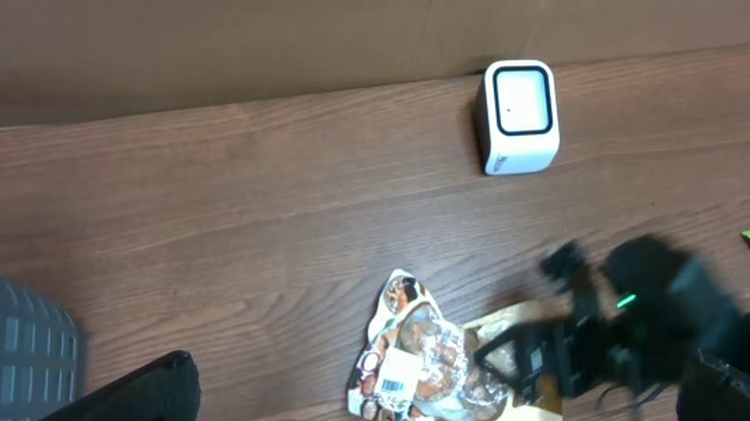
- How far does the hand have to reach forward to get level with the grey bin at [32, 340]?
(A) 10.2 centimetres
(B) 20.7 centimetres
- B
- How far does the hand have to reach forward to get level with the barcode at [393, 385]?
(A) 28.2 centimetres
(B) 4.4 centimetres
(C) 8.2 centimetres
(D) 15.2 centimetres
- A
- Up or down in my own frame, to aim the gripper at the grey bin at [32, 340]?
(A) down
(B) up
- A
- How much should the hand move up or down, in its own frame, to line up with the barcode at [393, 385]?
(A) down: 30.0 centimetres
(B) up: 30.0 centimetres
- A
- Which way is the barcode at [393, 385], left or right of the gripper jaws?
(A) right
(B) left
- B
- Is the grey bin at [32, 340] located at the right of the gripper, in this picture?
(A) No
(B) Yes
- A
